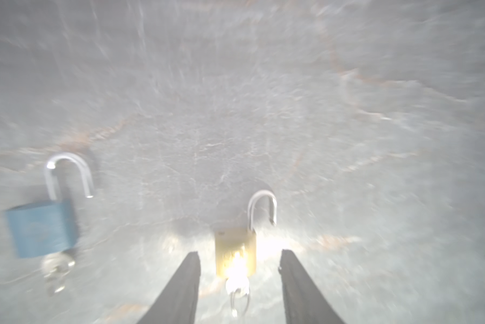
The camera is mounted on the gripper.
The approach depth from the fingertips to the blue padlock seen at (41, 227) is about 0.8 cm.
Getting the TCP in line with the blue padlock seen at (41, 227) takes 9.8 cm left and 1.8 cm up.
